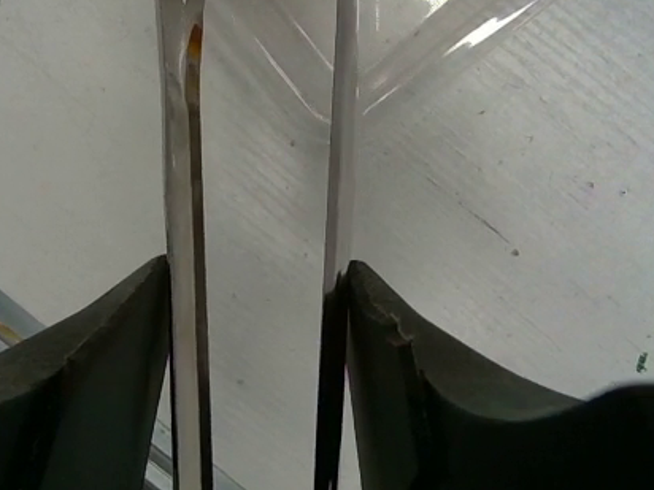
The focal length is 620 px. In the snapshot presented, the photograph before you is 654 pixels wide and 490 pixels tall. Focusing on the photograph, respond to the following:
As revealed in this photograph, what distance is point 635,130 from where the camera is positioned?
0.698ft

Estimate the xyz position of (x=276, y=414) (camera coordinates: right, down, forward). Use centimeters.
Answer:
(-2.1, 7.1, 26.5)

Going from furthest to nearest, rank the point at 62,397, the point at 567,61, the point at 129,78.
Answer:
the point at 129,78
the point at 567,61
the point at 62,397

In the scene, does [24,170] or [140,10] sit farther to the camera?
[24,170]

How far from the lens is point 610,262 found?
227 mm

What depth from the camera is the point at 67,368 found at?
0.082m

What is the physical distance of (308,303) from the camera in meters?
0.248

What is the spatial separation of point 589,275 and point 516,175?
0.045m

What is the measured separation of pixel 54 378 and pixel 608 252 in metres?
0.201

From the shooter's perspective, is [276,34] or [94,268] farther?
[94,268]

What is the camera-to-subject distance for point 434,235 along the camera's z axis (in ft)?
0.764

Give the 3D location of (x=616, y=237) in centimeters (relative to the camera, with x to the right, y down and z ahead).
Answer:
(10.1, -0.3, 22.4)

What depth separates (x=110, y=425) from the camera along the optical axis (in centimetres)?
9.6

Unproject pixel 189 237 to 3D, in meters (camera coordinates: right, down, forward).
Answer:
(-0.055, -0.003, 0.246)

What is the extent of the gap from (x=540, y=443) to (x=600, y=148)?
19.3cm

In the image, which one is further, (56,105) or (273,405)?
(273,405)

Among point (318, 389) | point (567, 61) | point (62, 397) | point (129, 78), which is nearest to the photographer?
point (62, 397)

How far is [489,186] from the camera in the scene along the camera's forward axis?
225 mm

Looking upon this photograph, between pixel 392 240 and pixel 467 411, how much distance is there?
17.3 centimetres

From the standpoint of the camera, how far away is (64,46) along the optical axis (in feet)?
0.752

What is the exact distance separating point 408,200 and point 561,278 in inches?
2.42

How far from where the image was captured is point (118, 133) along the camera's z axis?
0.237m

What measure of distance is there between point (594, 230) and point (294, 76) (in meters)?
0.119
